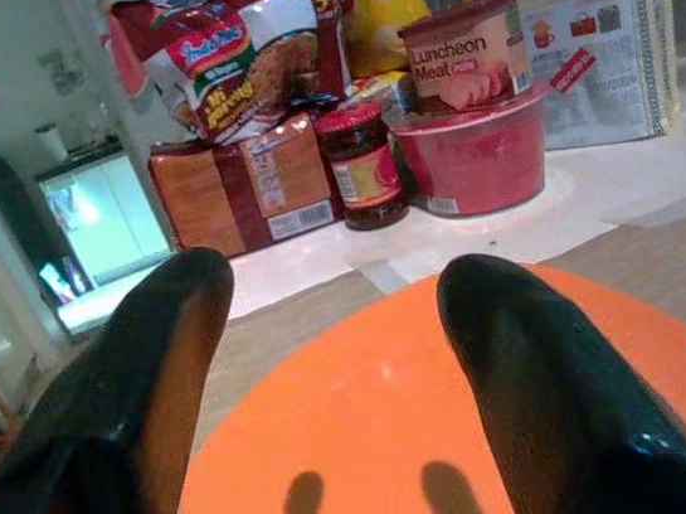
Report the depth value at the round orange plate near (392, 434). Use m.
0.233 m

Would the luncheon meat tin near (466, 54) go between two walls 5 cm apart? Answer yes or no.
no

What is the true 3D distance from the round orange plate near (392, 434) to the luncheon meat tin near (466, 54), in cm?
29.5 cm

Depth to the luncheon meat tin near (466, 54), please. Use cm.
39.7 cm

